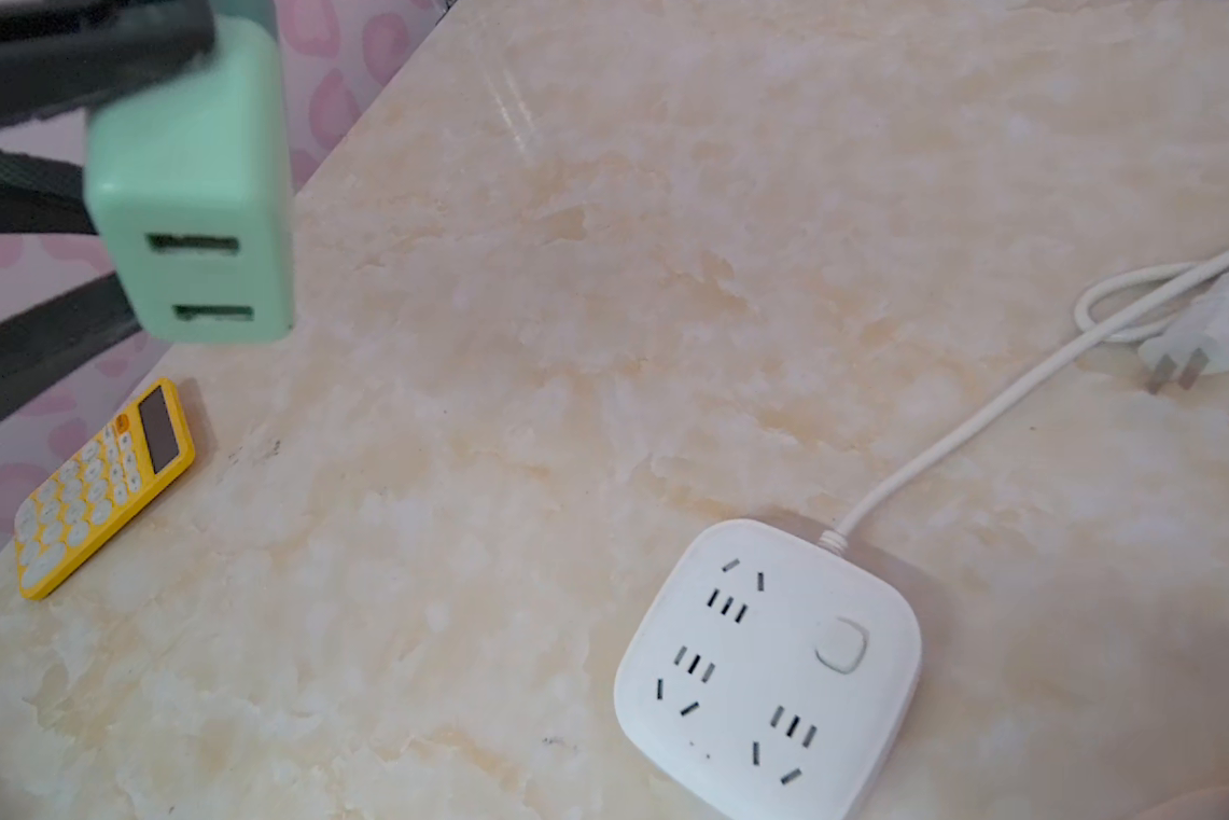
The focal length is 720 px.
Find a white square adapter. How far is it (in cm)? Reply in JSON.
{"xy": [778, 650], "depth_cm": 26.8}
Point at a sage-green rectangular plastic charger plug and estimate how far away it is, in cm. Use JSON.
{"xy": [189, 174], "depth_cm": 10.3}
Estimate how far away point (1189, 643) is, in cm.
25.3
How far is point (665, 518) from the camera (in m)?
0.34
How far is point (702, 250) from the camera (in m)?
0.41
